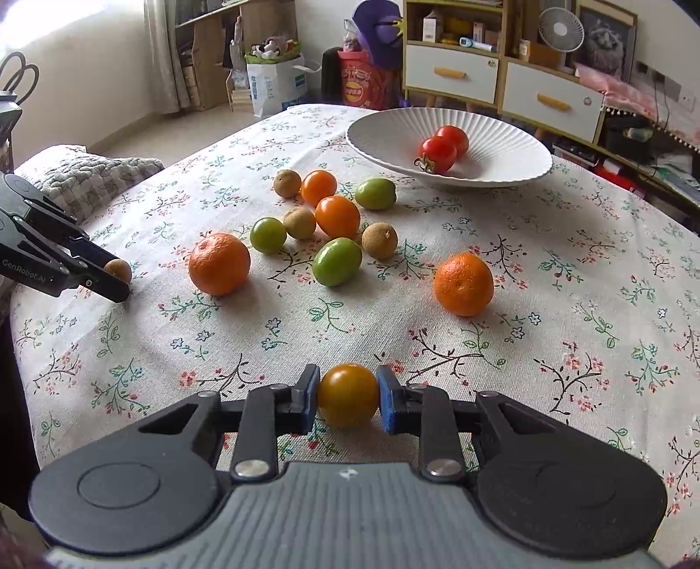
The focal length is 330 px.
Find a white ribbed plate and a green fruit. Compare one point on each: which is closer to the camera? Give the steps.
White ribbed plate: pixel (504, 155), depth ≈ 29.2 cm
Green fruit: pixel (339, 259), depth ≈ 19.7 cm
Compare the depths: 19.7 < 29.2
Closer: green fruit
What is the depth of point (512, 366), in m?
0.165
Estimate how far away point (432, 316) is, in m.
0.193
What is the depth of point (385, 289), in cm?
20.4
